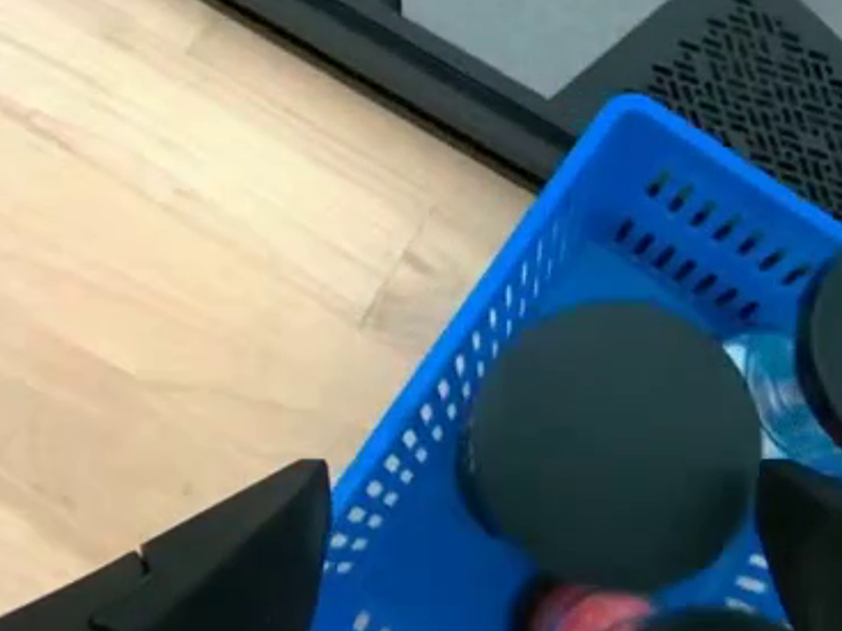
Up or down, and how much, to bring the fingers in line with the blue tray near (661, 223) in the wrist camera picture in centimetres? The gripper-frame vertical offset from the gripper line to the blue tray near (661, 223) comes out to 1.9 cm up.
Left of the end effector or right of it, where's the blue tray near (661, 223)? Aligning the TCP with the blue tray near (661, 223) requires a shift to the right.
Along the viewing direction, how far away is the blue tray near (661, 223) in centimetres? In this image, the depth of the blue tray near (661, 223) is roughly 20.4 cm.
